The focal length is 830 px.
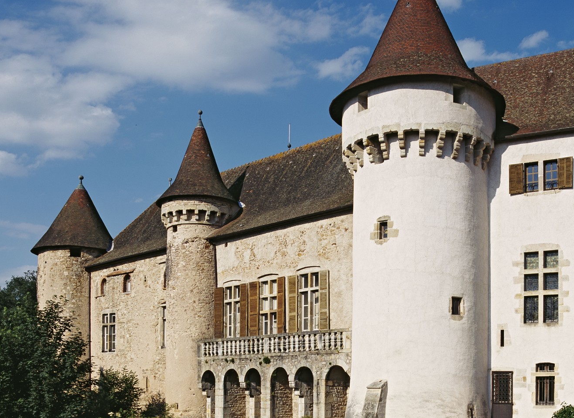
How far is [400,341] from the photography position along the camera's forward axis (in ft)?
70.9

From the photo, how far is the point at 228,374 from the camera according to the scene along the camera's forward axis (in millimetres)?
29115

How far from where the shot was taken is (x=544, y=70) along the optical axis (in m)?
25.3

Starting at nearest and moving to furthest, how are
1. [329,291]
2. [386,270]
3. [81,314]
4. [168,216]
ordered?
1. [386,270]
2. [329,291]
3. [168,216]
4. [81,314]

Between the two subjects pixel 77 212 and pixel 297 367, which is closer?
pixel 297 367

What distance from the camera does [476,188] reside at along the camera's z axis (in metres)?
22.8

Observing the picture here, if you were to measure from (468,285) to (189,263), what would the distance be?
479 inches

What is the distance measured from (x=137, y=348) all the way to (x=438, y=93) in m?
17.9

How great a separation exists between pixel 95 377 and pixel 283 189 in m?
12.9

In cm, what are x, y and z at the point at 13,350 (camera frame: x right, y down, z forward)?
(-726, 377, 2225)

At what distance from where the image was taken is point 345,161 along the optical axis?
24276mm

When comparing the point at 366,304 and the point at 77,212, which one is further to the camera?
the point at 77,212

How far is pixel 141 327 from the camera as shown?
112ft

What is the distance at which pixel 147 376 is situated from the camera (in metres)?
33.1

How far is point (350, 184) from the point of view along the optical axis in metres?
27.0

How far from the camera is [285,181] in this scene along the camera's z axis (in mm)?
30958

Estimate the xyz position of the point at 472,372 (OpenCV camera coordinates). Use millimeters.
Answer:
(4882, 4308, 21631)

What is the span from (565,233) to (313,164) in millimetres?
10976

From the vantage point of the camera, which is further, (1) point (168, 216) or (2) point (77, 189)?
(2) point (77, 189)

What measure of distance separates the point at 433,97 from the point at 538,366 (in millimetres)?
7731

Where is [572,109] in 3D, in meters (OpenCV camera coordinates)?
(7.99, -2.78, 22.90)

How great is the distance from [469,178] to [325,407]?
8.15 metres

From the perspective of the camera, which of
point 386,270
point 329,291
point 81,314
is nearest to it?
point 386,270
